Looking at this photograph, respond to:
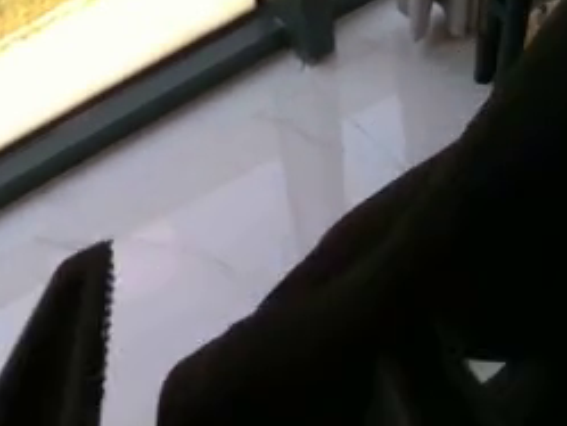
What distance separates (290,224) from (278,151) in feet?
0.416

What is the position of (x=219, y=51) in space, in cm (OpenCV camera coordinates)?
(-10.2, -24.8, 117.7)

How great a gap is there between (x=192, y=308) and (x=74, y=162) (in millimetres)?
320

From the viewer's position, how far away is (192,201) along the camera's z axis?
1.087 meters

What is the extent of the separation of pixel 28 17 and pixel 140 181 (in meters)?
2.171

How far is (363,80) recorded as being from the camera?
1.175m

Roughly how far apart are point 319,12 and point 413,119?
0.665 ft

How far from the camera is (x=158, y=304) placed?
996mm

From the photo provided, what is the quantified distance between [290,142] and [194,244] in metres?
0.214

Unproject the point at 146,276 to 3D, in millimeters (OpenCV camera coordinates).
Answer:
(-190, 88, 1022)

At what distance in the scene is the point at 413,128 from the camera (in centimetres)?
112.7

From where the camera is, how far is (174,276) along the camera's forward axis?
1020 millimetres

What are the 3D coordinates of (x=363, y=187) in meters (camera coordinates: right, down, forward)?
(0.107, -0.033, 1.092)

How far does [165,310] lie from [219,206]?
0.586ft

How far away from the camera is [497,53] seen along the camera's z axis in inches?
29.63

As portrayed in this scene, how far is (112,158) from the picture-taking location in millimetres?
1139

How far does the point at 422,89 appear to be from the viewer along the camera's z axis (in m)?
1.160

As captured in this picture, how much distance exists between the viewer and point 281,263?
1024 mm
